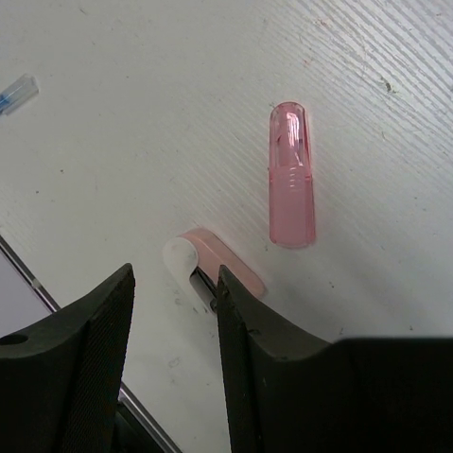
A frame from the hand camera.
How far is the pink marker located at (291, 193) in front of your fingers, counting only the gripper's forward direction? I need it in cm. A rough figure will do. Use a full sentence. The along-axis distance from the fingertips to the pink marker located at (291, 193) works out to 7 centimetres.
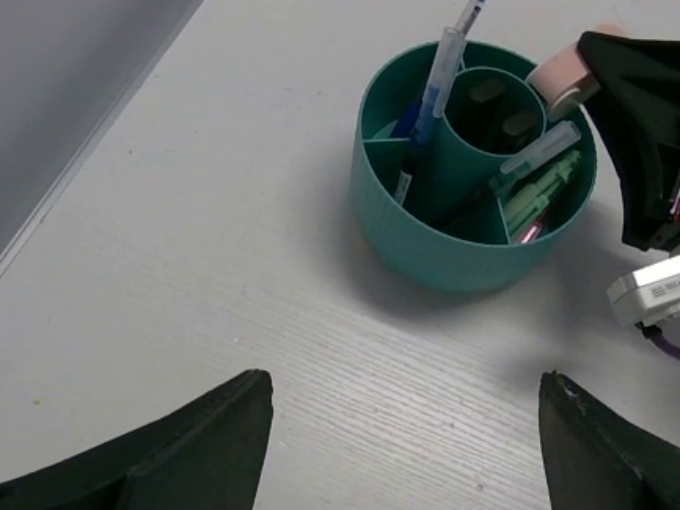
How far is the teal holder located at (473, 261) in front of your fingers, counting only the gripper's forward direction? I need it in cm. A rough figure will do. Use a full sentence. The along-axis distance from the fingertips to the teal holder located at (473, 261) works out to 17 centimetres.
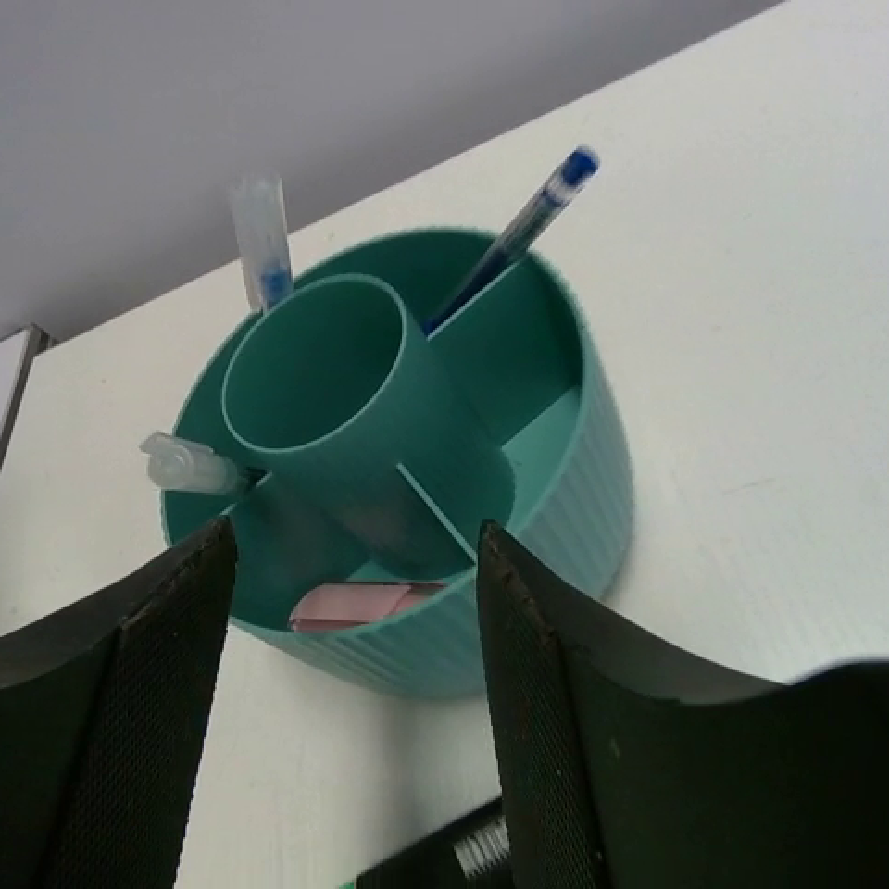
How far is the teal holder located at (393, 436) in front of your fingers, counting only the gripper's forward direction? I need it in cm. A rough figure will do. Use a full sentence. The along-axis distance from the fingertips to the teal holder located at (393, 436) works out to 4 centimetres.
